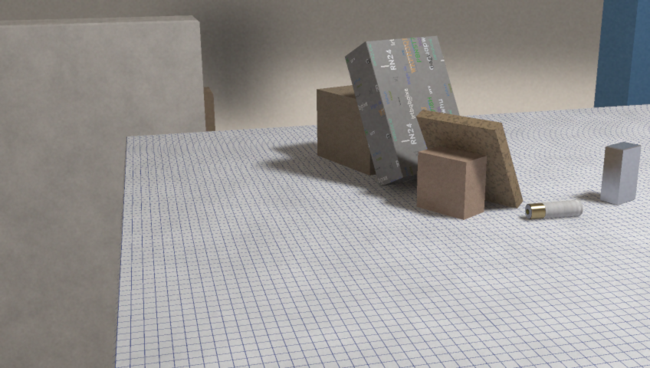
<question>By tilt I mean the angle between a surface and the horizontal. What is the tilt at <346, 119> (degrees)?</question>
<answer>About 90 degrees.</answer>
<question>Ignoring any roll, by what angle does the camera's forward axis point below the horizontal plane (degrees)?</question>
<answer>About 17 degrees.</answer>
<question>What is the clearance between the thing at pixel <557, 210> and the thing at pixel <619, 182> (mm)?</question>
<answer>About 48 millimeters.</answer>
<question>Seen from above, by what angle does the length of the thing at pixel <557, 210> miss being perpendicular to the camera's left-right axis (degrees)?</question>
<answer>About 78 degrees.</answer>
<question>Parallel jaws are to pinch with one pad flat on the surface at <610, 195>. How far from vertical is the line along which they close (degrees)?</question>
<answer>About 90 degrees.</answer>
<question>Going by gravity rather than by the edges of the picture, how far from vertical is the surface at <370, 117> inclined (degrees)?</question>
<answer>About 0 degrees.</answer>
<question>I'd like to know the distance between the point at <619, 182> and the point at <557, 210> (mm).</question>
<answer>About 79 millimeters.</answer>
